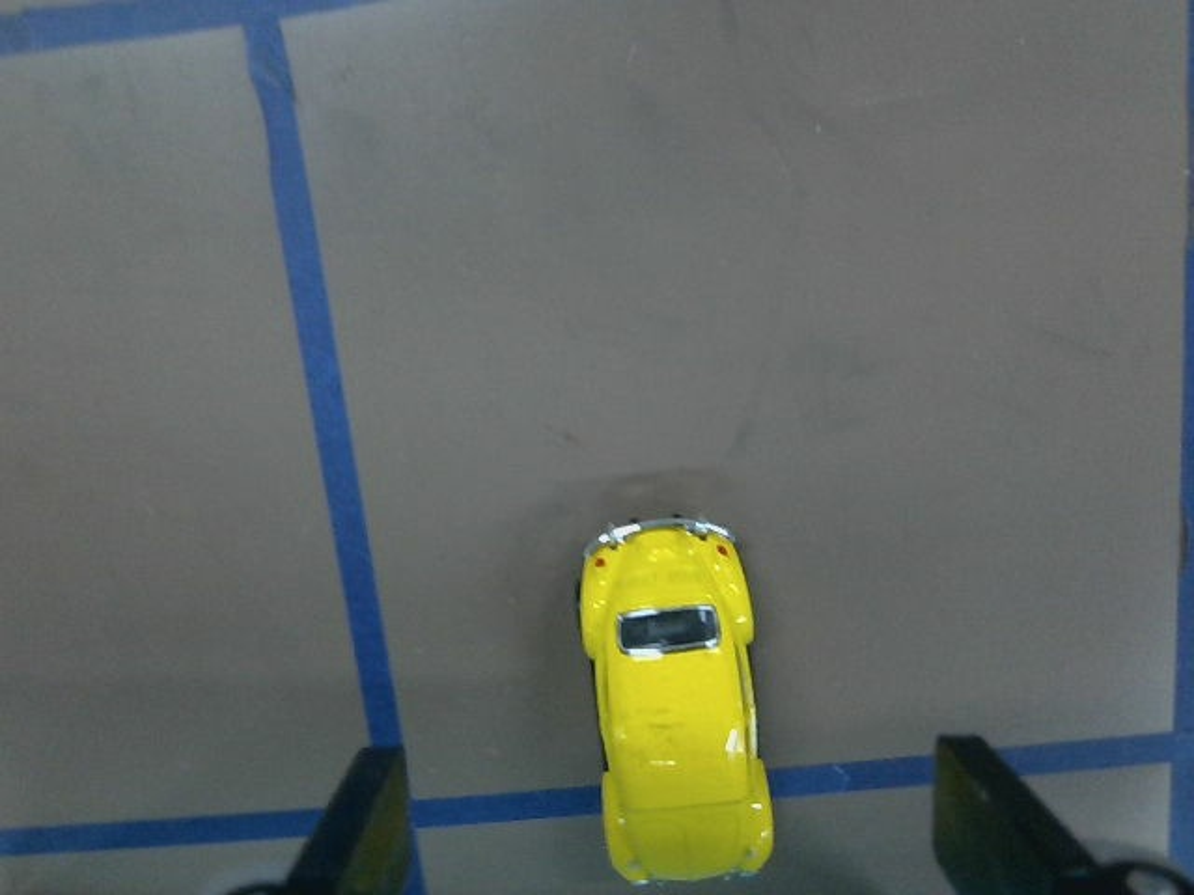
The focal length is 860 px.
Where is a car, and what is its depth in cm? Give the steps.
Position in the image: (661, 595)
Edges: (597, 706), (753, 691)
Size in pixels = sqrt((753 - 597)**2 + (706 - 691)**2) = 157 px
True size ~ 4.0 cm
Depth = focal length * true size / size in pixels = 860 * 4.0 / 157 = 21.9 cm
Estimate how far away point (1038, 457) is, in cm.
24.0
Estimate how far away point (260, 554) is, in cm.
25.3
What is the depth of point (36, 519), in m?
0.25
